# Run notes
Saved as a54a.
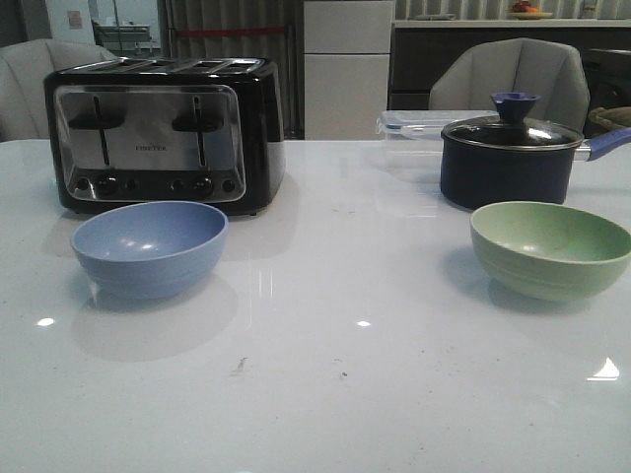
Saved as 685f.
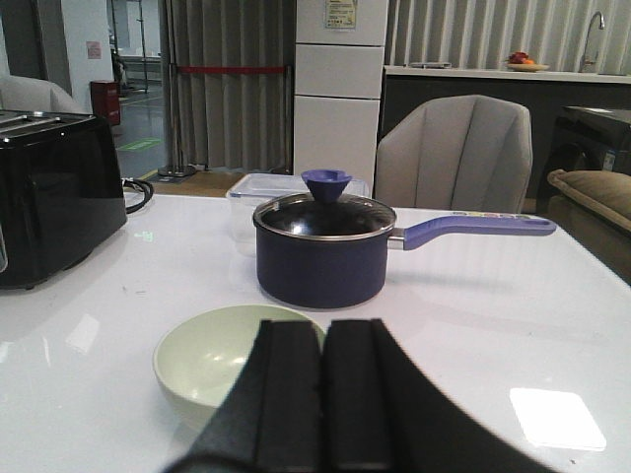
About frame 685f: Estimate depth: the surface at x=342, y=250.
20 inches
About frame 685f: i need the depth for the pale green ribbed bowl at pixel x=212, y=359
18 inches
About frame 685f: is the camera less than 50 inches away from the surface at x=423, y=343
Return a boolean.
True
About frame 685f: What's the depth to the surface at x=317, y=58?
126 inches
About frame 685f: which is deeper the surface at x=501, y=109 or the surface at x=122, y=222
The surface at x=501, y=109
